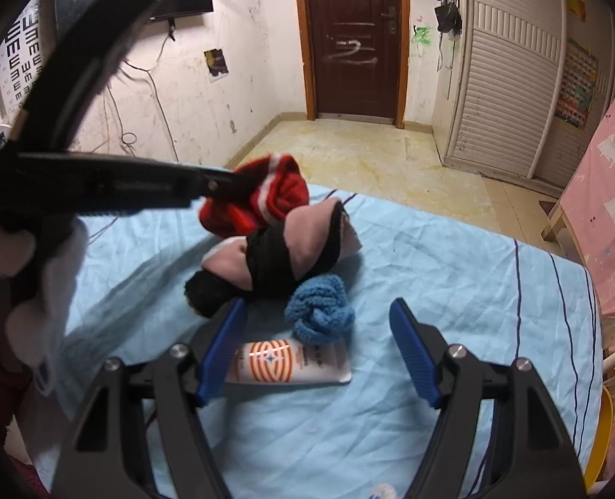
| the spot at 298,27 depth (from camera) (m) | 1.469 |
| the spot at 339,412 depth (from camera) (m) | 0.102 |
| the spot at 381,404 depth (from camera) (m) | 0.102 |
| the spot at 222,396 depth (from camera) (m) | 0.110 |
